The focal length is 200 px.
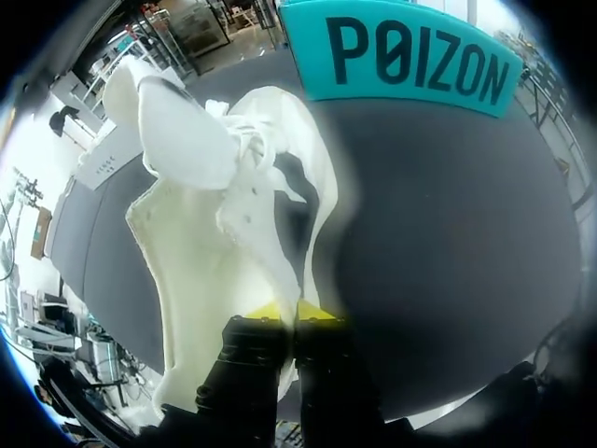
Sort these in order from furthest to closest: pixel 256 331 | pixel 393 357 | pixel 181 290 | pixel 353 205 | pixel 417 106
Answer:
pixel 417 106, pixel 353 205, pixel 181 290, pixel 393 357, pixel 256 331

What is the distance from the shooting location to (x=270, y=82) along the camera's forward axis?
302 millimetres

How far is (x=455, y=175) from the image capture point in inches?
6.35

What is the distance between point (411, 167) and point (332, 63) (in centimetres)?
16.6

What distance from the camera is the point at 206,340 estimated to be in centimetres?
14.2

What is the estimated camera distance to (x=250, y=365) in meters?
0.06

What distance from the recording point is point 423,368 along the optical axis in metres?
0.11

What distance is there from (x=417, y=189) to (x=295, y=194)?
12.7cm

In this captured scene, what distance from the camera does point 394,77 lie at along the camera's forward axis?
0.18 metres

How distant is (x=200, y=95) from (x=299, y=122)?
390 millimetres

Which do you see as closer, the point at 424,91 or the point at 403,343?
the point at 403,343

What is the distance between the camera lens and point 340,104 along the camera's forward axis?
0.23 metres

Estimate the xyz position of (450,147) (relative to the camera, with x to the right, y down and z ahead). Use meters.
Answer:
(0.200, -0.101, 0.174)

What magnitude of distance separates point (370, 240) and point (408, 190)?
67mm

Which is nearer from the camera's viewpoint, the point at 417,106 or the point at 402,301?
the point at 402,301

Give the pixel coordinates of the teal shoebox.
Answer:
(410, 56)

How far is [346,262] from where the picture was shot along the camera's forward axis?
0.16 metres

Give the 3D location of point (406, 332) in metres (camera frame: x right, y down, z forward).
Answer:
(0.097, 0.090, 0.128)
